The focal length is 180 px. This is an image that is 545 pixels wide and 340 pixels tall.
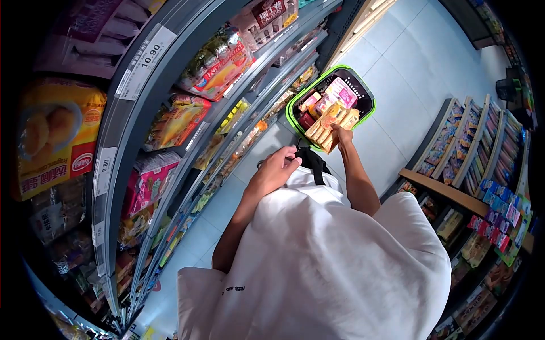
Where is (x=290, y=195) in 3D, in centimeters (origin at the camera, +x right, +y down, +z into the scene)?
(2.6, 4.5, 33.8)

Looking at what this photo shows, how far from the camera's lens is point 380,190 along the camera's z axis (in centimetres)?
154.5

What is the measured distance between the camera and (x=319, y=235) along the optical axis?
9.25 inches

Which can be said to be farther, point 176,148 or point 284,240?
point 176,148

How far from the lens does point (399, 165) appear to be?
141.7 cm

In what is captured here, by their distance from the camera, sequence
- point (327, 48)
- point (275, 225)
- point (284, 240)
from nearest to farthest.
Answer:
point (284, 240) < point (275, 225) < point (327, 48)

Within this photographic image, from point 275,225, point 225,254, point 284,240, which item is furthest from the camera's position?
point 225,254

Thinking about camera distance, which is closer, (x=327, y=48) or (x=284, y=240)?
(x=284, y=240)

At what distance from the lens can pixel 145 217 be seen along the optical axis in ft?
1.496

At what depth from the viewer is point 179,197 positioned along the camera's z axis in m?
0.805

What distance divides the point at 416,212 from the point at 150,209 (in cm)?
72.8

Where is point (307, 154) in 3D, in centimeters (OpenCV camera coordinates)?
(11.2, -6.3, 62.5)

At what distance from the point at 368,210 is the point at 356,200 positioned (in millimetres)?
43

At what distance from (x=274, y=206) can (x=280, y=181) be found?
5.3cm

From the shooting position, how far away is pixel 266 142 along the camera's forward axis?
4.743 ft

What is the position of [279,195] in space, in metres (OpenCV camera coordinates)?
(0.006, 0.047, 0.344)

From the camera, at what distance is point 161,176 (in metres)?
0.387

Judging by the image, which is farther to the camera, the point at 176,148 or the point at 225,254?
the point at 176,148

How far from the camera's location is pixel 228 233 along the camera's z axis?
365 millimetres

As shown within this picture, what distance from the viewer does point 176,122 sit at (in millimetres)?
351

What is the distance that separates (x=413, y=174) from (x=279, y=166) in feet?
5.041

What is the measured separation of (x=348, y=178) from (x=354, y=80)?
0.772 m

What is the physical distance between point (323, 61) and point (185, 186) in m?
1.145
